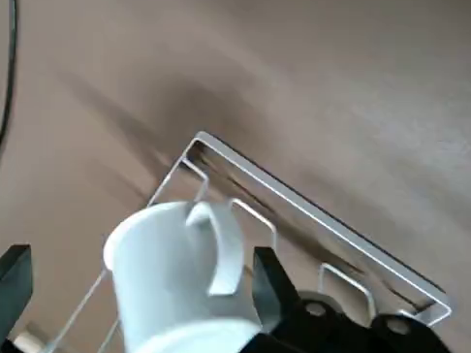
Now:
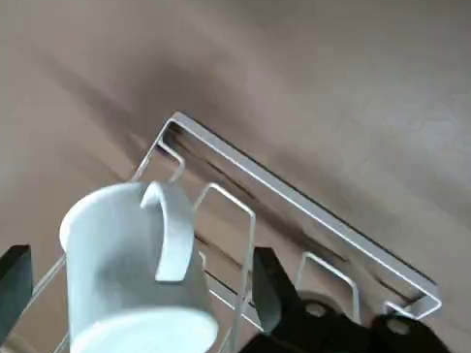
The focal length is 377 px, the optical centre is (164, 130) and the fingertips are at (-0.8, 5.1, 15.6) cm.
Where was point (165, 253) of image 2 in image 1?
[218, 269]
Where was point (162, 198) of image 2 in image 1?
[213, 218]
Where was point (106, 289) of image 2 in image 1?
[161, 305]
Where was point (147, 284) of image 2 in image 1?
[199, 298]
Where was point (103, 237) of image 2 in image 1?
[153, 255]
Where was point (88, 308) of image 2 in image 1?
[145, 324]
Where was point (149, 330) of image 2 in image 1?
[201, 341]
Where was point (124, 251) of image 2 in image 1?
[175, 268]
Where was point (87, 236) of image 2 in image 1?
[137, 254]
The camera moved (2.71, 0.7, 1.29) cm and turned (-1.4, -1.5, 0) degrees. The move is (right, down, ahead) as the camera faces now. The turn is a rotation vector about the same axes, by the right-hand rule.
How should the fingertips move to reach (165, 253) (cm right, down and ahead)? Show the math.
In image 1: (218, 269)
Lens distortion: small
With the camera's turn undone = (218, 269) rotated by (1.4, 1.5, 0) degrees = (228, 259)
Shift in x = 228 - 165 = 63 px
Pixels from centre = 228 - 164 = 64 px
Depth = (focal length * move right - pixels from centre * move ahead) / shift = (377 * 2.71 - 64 * 1.29) / 63 = (1021.67 - 82.56) / 63 = 939.11 / 63 = 14.9 cm
Right of the camera = (x - centre x) * depth / focal length = (165 - 164) * 14.9 / 377 = 0.0 cm
Down from the camera = (y - centre y) * depth / focal length = (253 - 130) * 14.9 / 377 = 4.9 cm
From the fingertips = (right, down, depth) - fingertips = (0.0, 4.9, 14.9) - (-0.8, 5.1, 15.6) = (0.8, -0.2, -0.7) cm
Between the fingers? yes
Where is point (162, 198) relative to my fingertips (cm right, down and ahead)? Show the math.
In image 1: (213, 218)
Lens distortion: small
With the camera's turn undone = (213, 218) rotated by (1.4, 1.5, 0) degrees = (223, 209)
Shift in x = 223 - 162 = 61 px
Pixels from centre = 223 - 164 = 59 px
Depth = (focal length * move right - pixels from centre * move ahead) / shift = (377 * 2.71 - 59 * 1.29) / 61 = (1021.67 - 76.11) / 61 = 945.56 / 61 = 15.5 cm
Right of the camera = (x - centre x) * depth / focal length = (162 - 164) * 15.5 / 377 = -0.1 cm
Down from the camera = (y - centre y) * depth / focal length = (198 - 130) * 15.5 / 377 = 2.8 cm
From the fingertips = (right, down, depth) - fingertips = (-0.1, 2.8, 15.5) - (-0.8, 5.1, 15.6) = (0.7, -2.3, -0.1) cm
Between the fingers? no
